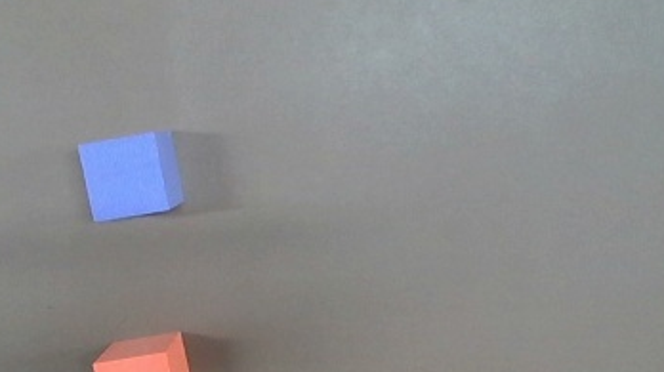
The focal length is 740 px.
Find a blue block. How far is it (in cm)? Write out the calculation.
Position in the image: (134, 178)
Edges: (85, 184), (178, 168)
Size in the image = √((178 - 85)² + (184 - 168)²) = 94 px
Physical size ≈ 7.2 cm
Distance = focal length × physical size / size in the image = 740 × 7.2 / 94 = 56.7 cm
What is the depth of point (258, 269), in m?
0.630
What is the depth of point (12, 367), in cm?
66.1
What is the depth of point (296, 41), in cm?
58.8
